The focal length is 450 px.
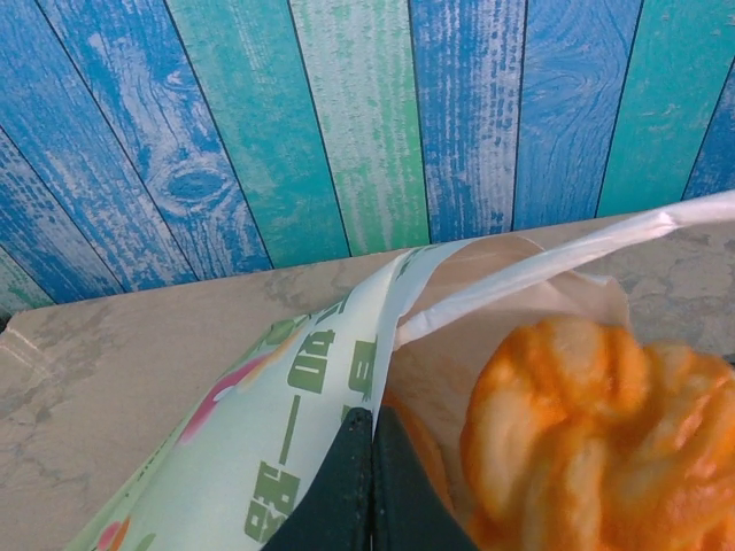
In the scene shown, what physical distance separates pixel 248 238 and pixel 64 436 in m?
0.259

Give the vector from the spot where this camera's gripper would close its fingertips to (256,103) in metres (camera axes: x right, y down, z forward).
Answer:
(-0.104, -0.190, 0.312)

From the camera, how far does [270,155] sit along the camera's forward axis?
0.443 meters

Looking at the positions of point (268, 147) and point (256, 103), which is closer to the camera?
point (256, 103)

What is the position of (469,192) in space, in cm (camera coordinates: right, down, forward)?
(10.7, -9.0, 48.2)

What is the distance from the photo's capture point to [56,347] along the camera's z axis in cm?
48.7

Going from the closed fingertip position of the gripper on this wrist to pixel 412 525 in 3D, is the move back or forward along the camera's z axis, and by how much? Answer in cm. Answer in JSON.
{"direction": "back", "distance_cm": 4.1}

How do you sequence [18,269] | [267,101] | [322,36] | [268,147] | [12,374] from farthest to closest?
[18,269] > [12,374] > [268,147] > [267,101] > [322,36]

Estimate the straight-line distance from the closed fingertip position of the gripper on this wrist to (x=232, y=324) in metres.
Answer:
0.401

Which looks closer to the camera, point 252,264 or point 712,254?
point 712,254

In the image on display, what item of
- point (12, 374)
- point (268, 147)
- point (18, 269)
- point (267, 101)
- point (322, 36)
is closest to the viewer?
point (322, 36)

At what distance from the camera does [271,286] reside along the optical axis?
1.639ft

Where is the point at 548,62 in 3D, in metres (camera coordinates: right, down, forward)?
(0.158, -0.189, 0.394)

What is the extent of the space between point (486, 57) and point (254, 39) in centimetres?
19.9

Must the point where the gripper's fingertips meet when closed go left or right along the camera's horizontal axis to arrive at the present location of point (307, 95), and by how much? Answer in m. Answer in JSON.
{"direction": "left", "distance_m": 0.057}

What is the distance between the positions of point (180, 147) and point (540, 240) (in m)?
0.380

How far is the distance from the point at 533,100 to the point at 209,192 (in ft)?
1.095

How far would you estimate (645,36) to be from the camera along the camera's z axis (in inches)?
15.01

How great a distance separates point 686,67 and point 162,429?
0.571 metres

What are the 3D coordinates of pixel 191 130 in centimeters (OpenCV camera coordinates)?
(-16.9, -13.8, 42.1)

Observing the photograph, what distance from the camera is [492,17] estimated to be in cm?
36.7

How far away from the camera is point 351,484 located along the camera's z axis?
63 millimetres

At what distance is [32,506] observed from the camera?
1.196ft

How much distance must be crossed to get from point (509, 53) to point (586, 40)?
6.6cm

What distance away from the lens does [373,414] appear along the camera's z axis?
0.088 meters

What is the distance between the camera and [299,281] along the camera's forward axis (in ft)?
1.630
